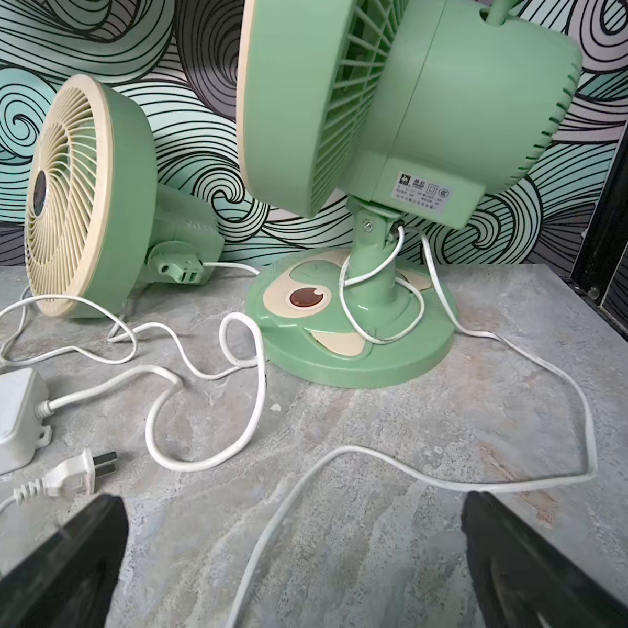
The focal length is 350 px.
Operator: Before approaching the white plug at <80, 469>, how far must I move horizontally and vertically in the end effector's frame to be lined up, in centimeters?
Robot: It's 14.5 cm left and 11.5 cm down.
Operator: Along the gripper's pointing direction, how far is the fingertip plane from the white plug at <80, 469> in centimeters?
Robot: Around 10.9 cm to go.
